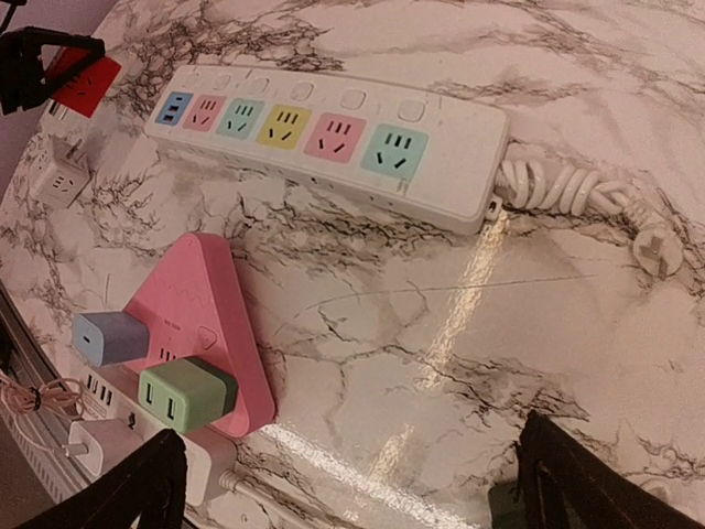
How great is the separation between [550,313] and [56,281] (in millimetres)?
477

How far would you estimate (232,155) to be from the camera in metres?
0.269

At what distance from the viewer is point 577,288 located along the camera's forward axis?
0.200 metres

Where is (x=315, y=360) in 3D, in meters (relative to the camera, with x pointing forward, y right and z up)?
(0.240, -0.018, -0.064)

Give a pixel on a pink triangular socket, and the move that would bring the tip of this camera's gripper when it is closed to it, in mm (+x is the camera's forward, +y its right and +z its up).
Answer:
(193,314), offset (134, -97, 18)

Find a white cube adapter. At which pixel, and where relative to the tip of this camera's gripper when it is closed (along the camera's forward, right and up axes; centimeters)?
(55, 176), offset (23.2, -31.5, 14.4)

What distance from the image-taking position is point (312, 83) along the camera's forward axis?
0.254 m

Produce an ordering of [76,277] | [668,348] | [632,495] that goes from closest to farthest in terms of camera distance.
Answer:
[632,495] < [668,348] < [76,277]

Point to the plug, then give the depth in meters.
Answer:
(86, 79), 0.274 meters

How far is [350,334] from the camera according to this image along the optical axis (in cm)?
23.7

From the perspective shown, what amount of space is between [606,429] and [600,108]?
0.706ft

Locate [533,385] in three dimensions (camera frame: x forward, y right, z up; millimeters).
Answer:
(196, 111, -72)

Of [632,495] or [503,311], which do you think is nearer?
[632,495]

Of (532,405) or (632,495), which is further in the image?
(532,405)

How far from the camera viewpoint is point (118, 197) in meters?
0.340

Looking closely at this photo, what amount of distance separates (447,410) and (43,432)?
44.2cm

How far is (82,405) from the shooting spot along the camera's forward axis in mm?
258

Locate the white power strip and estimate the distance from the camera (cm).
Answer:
(331, 127), 24.0 cm

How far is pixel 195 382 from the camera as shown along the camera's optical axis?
7.47 inches

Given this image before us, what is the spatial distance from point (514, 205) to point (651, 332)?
12.0 centimetres

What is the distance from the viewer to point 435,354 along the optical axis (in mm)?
219
